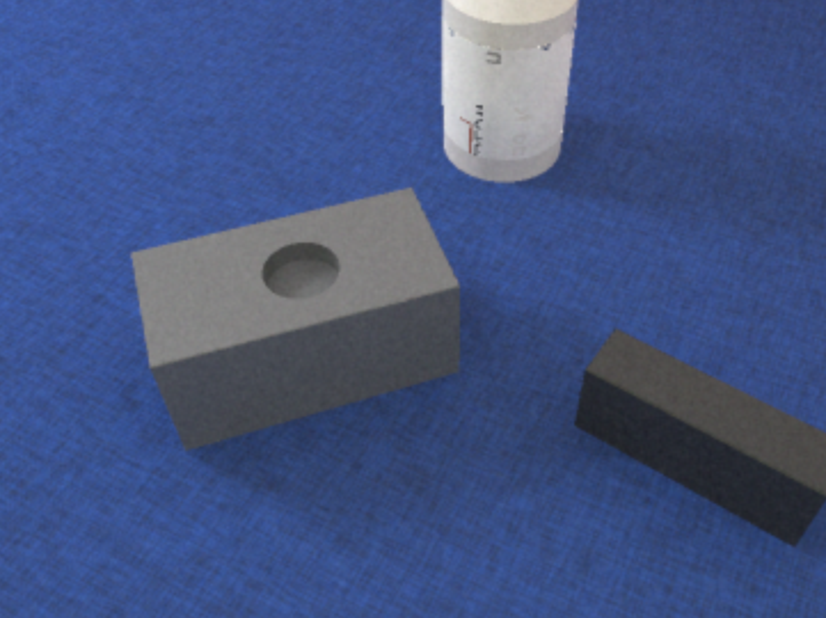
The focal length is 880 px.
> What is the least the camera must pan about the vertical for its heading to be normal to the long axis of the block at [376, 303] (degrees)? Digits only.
18
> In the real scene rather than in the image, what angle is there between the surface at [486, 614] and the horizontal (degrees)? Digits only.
0
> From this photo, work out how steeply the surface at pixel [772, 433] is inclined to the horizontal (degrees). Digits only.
0
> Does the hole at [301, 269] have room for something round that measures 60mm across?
no
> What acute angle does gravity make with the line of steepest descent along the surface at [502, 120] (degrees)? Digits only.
0
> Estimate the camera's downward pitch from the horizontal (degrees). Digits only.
49
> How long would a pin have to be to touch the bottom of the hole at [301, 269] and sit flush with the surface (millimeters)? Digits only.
10
